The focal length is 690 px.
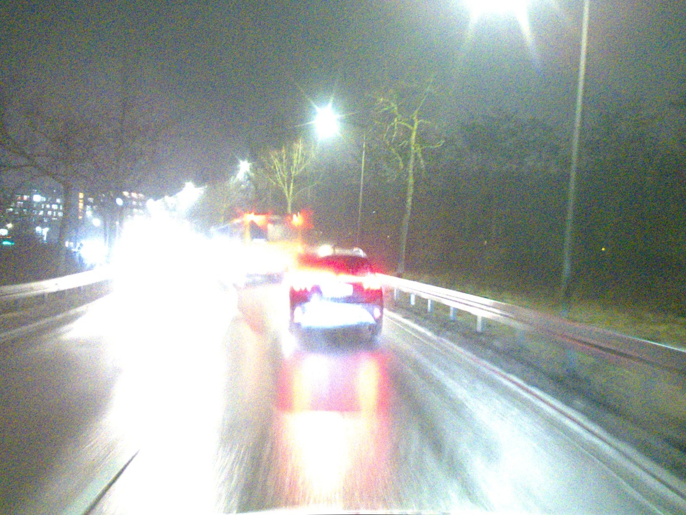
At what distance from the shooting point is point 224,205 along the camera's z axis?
69157 millimetres

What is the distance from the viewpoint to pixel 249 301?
30.0 m

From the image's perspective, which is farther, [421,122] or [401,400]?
[421,122]

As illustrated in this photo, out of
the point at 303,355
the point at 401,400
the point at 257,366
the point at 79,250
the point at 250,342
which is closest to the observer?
the point at 401,400

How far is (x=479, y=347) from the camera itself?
10958mm

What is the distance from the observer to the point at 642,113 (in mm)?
36505

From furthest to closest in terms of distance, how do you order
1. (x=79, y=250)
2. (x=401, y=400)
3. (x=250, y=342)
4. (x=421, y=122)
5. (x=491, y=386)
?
(x=79, y=250)
(x=421, y=122)
(x=250, y=342)
(x=491, y=386)
(x=401, y=400)

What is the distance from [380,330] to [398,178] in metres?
12.7

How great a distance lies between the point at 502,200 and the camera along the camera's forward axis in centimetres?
4711

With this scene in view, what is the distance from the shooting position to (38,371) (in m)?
9.18

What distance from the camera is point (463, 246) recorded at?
4710cm

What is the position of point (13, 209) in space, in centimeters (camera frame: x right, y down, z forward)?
(-1481, -208, 3157)

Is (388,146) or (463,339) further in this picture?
(388,146)

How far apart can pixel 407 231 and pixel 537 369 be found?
14624mm

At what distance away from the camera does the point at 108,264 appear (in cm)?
3226

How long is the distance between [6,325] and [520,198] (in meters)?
38.3

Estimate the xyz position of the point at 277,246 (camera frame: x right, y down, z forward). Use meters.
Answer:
(-2.86, -0.43, 30.41)

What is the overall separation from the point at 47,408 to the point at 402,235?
56.4ft

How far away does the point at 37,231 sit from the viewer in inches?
1381

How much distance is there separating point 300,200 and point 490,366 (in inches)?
1502

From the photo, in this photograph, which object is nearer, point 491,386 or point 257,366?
point 491,386

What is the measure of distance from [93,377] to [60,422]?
2475 millimetres

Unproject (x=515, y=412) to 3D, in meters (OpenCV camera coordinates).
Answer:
(1.69, 1.45, 6.77)
